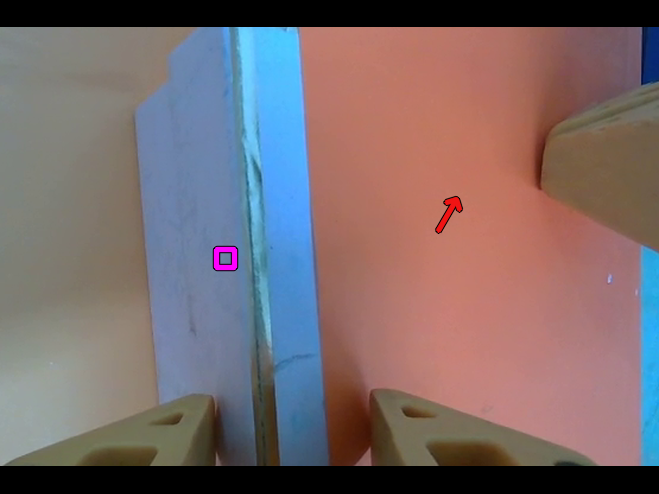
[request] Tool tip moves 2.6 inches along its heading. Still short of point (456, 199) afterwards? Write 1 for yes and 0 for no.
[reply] 0
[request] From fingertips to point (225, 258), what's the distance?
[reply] About 1.4 inches
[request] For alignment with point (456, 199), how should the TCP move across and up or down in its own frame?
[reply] Right 1.5 inches; up 1.4 inches
